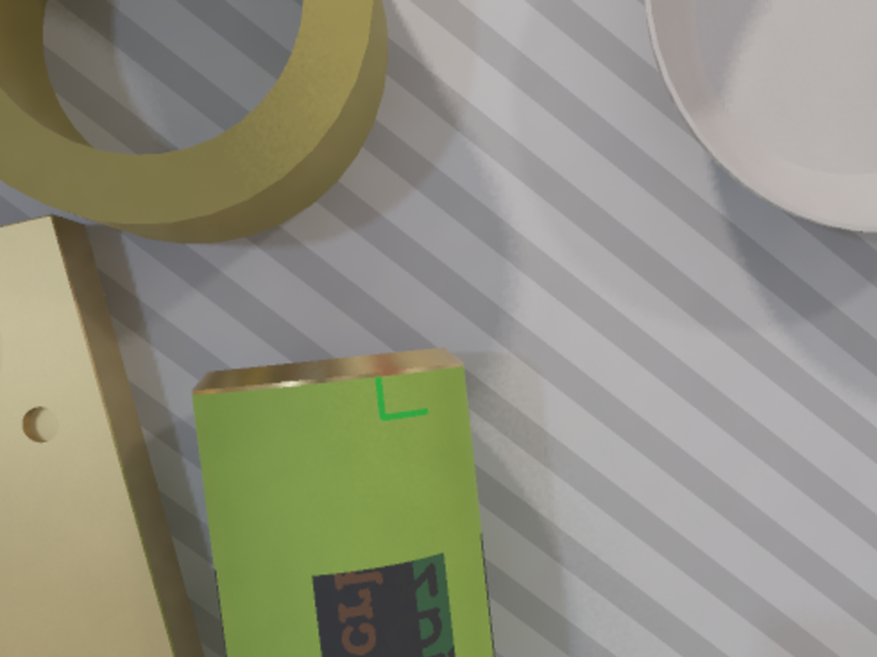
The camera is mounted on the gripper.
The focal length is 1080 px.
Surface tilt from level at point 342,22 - 0°
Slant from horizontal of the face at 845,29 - 0°
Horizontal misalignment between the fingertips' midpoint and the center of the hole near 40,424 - 114 mm
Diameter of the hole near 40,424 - 9 mm
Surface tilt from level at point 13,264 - 0°
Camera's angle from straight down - 2°
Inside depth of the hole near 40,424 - 5 mm
